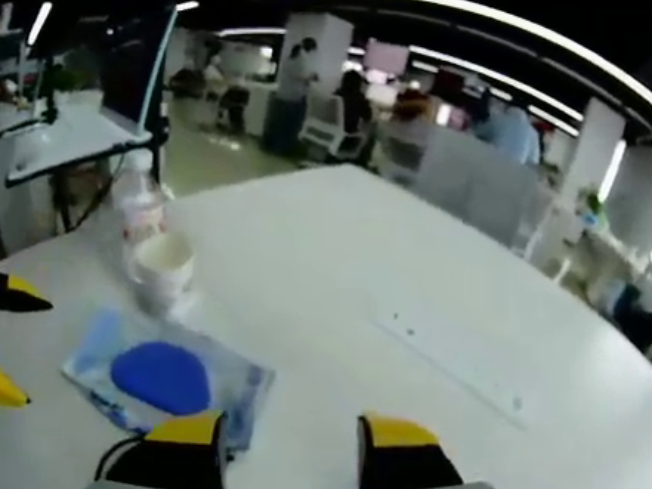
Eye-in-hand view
closest to cam between point (491,426) and the counter near (419,287)?
point (491,426)

Now determine: point (268,409) or point (351,380), which is farther from the camera?
point (351,380)

Which is closer to the camera if you compare point (380,401) and point (490,175)?
point (380,401)

Which is further off, point (337,219) or point (141,319)?
point (337,219)

